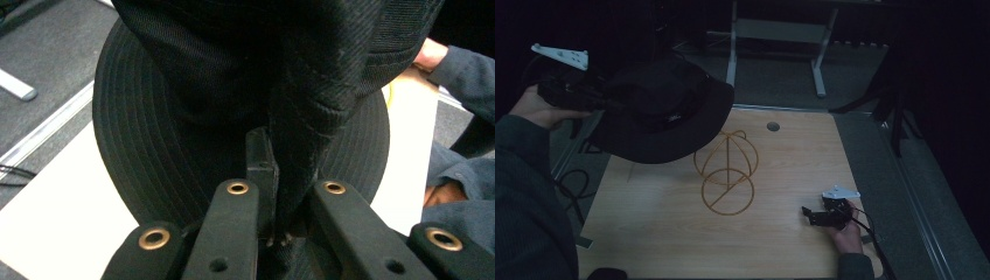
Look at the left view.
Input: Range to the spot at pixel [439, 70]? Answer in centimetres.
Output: Around 51.1 cm.
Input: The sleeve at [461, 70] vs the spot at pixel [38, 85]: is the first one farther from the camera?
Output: No.
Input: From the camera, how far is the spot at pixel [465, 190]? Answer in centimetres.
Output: Around 44.0 cm.
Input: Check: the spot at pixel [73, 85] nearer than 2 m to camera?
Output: Yes.
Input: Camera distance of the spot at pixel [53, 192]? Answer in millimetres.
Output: Around 400 mm.
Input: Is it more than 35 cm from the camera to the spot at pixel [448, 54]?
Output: Yes.
